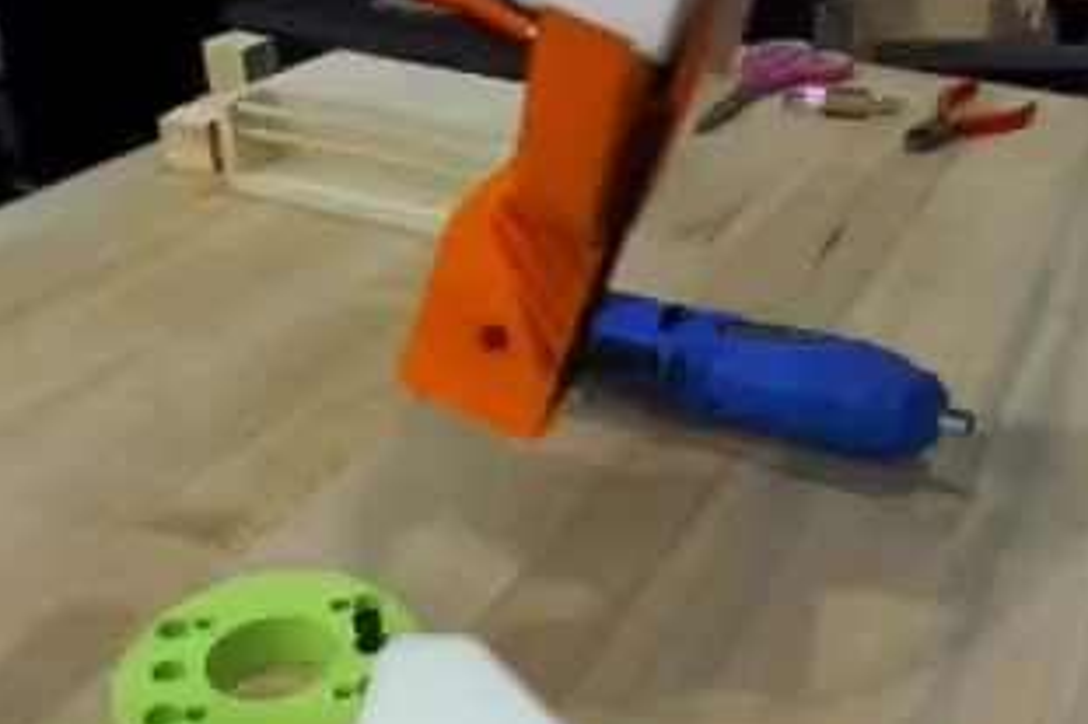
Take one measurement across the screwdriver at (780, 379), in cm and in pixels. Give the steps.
Real size ~ 4.3 cm
Edges: (769, 436), (790, 330)
Apparent size = sqrt((790 - 769)**2 + (436 - 330)**2) = 108 px
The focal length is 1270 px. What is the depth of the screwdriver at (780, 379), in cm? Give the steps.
Depth = focal length * real size / apparent size = 1270 * 4.3 / 108 = 50.6 cm
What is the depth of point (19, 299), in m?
0.61
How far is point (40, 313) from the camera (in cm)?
59.4
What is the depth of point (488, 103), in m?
0.71
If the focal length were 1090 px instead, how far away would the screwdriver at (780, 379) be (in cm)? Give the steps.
Depth = focal length * real size / apparent size = 1090 * 4.3 / 108 = 43.4 cm
